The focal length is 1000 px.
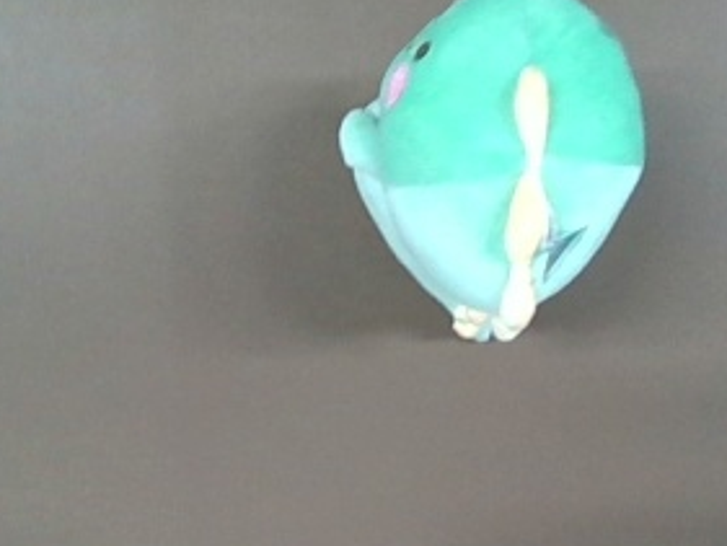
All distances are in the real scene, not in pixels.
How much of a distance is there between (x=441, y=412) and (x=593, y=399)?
3.36 inches

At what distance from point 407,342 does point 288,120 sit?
0.14m

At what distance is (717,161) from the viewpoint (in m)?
0.54

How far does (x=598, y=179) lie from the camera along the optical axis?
0.37 meters

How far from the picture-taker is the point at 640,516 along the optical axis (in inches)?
22.08

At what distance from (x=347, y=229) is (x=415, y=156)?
170 mm

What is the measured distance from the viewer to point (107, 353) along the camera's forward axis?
55.4 centimetres

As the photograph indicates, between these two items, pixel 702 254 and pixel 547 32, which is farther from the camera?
pixel 702 254

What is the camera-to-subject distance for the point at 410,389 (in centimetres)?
55.5

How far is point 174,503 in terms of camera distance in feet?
1.84

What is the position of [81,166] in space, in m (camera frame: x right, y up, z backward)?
(-0.151, 0.055, -0.544)

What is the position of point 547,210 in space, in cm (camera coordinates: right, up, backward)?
(6.5, 2.1, -36.1)

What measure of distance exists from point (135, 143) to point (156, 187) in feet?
0.08

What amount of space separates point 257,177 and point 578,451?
0.23m

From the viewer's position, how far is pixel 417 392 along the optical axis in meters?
0.55

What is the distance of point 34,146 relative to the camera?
0.54m

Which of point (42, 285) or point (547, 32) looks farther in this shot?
point (42, 285)

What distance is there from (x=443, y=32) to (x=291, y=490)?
28.4cm

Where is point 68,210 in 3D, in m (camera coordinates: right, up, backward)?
(-0.159, 0.032, -0.546)

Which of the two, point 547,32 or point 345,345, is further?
point 345,345

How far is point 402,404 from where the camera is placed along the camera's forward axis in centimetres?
55.5
